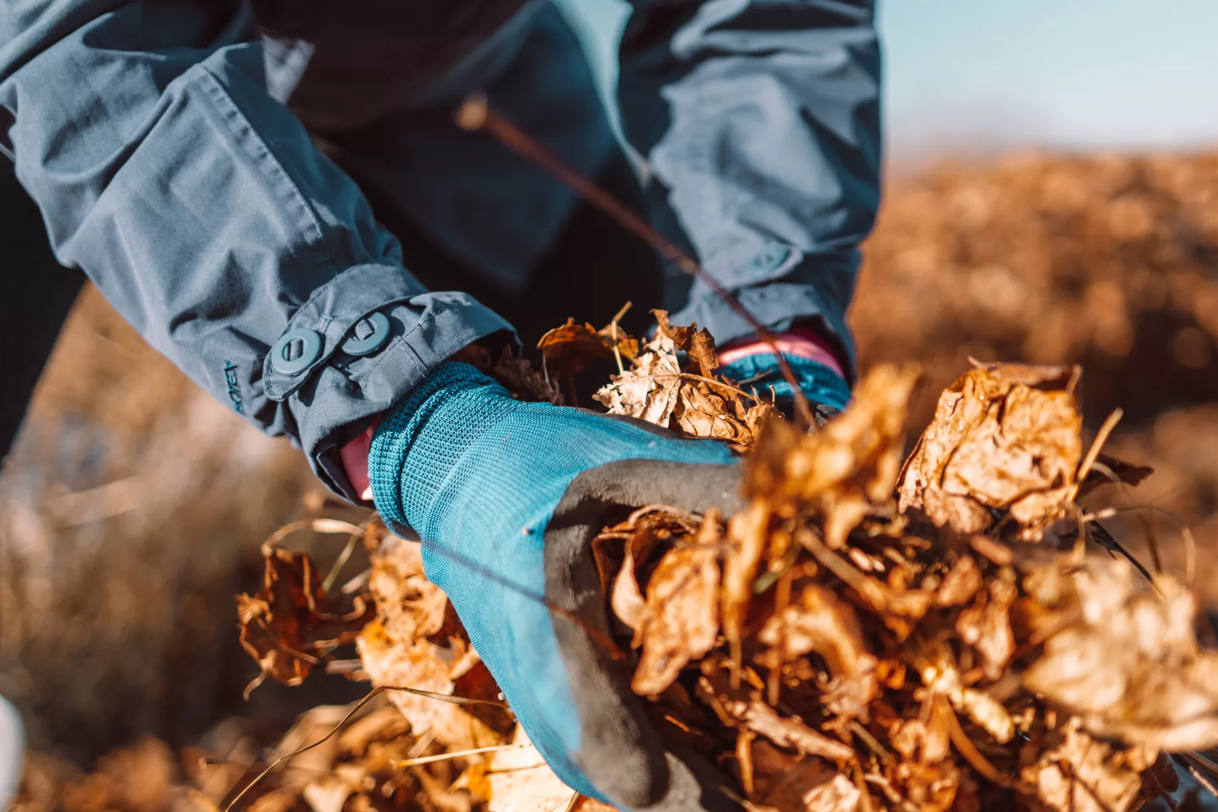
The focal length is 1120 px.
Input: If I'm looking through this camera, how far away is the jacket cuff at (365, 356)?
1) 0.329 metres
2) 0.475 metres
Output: 2
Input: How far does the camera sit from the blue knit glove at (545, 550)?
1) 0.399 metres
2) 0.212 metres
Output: 1
